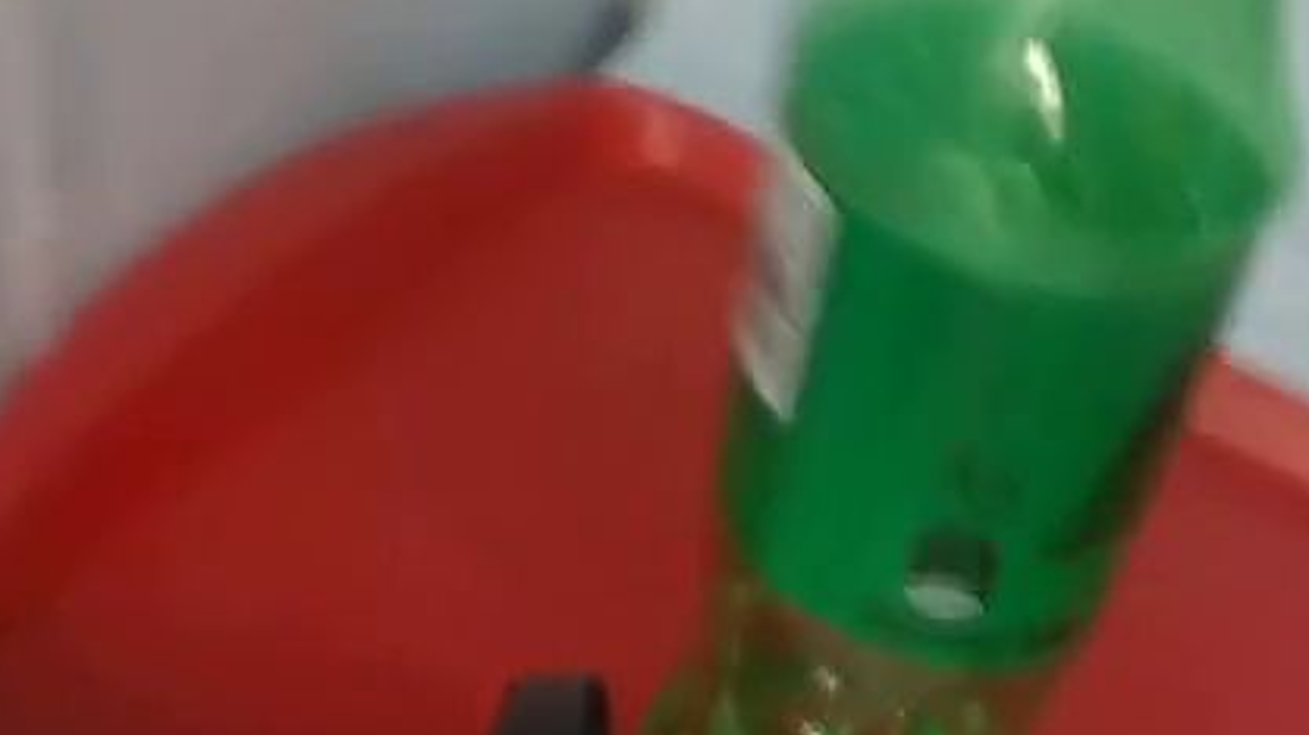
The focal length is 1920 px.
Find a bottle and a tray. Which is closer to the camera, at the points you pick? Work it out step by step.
Bottle: at (987, 299), depth ~ 20.8 cm
Tray: at (202, 522), depth ~ 37.9 cm
Comparison: 20.8 < 37.9
Closer: bottle
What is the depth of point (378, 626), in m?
0.366
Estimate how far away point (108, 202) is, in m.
0.380
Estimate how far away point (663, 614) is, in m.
0.379
